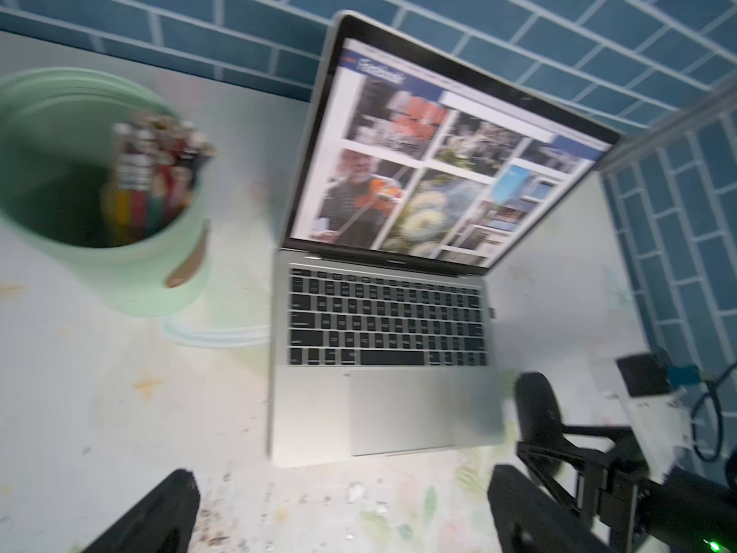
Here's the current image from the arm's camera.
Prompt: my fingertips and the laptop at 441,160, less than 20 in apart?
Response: Yes.

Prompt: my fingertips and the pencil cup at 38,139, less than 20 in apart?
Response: Yes.

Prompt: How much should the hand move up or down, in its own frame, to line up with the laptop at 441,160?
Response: 2.5 in up.

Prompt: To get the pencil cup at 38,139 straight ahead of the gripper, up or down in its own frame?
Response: Up.

